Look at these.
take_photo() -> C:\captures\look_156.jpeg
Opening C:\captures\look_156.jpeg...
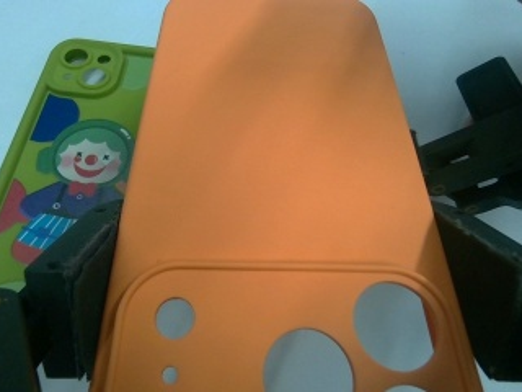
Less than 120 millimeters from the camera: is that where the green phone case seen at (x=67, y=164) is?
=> No
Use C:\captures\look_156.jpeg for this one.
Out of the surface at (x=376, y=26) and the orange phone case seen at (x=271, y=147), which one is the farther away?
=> The surface at (x=376, y=26)
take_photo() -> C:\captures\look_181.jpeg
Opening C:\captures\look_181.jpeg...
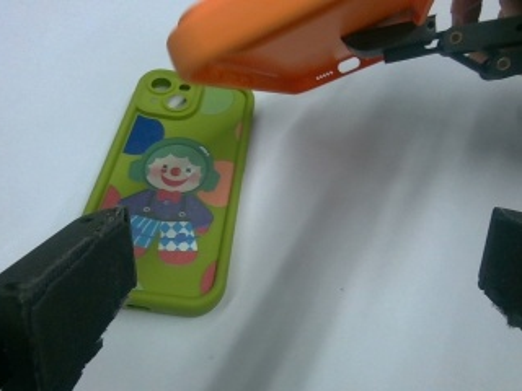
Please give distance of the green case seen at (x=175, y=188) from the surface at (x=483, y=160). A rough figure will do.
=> 210 millimeters
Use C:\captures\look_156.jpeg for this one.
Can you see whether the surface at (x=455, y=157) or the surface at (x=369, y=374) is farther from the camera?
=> The surface at (x=455, y=157)
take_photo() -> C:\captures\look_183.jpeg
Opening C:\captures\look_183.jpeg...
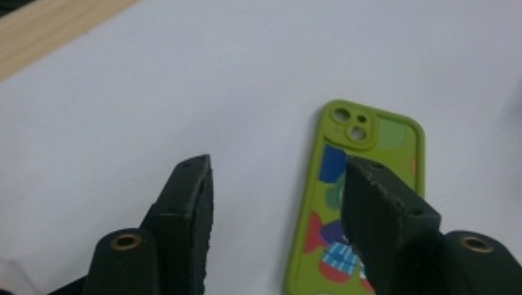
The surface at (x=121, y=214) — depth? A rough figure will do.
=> 209 millimeters
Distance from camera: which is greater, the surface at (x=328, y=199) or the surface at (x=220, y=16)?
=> The surface at (x=220, y=16)
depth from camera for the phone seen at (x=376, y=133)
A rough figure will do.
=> 246 millimeters
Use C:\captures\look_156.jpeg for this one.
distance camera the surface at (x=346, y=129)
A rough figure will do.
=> 93 millimeters
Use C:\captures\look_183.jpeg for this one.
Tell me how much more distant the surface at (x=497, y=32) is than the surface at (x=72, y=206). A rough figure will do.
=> 131 millimeters
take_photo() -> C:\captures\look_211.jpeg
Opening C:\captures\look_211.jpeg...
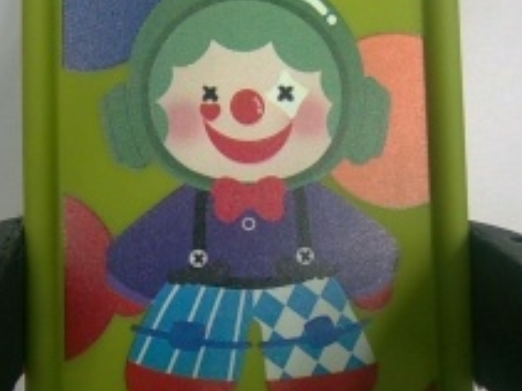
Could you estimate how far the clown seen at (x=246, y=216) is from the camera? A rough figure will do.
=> 84 millimeters
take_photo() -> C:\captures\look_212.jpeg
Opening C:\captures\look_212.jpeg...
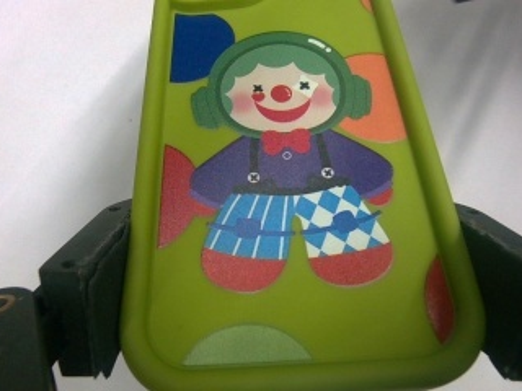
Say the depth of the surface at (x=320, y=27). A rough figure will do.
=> 100 millimeters
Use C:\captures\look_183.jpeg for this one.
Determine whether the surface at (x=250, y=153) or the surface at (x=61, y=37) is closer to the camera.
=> The surface at (x=250, y=153)
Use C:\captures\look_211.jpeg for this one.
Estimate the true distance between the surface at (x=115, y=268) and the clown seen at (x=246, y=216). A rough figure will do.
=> 22 millimeters
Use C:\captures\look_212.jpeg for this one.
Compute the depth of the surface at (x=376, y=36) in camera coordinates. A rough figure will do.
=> 99 millimeters
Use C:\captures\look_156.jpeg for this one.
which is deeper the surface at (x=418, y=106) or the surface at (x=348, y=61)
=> The surface at (x=418, y=106)
